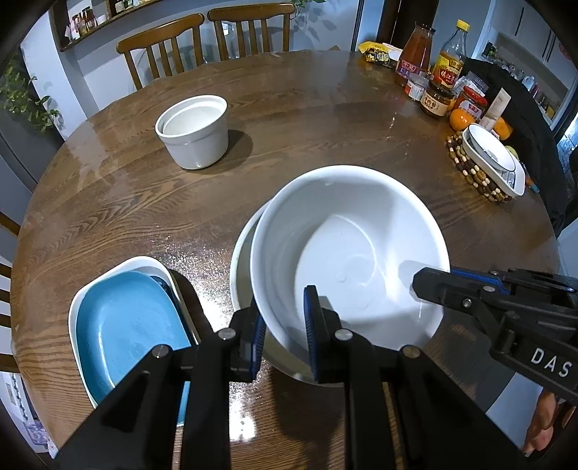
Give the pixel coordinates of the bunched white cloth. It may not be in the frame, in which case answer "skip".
skip
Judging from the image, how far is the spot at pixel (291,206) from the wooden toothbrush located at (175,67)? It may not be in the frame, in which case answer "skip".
skip
Locate a large white bowl and estimate the distance from the camera (mm). It may not be in the frame, in which case answer "skip".
(347,246), 153 mm
Kindly provide the distance between the white pot located at (195,130) and the spot at pixel (144,301). It may not be in the frame, in which case answer "skip".
That's roughly 165 mm.
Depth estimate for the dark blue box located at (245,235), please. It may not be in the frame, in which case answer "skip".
skip
Give me the depth of the wooden table located at (325,119). It may not be in the frame, in which case answer "skip".
I'd estimate 297 mm.
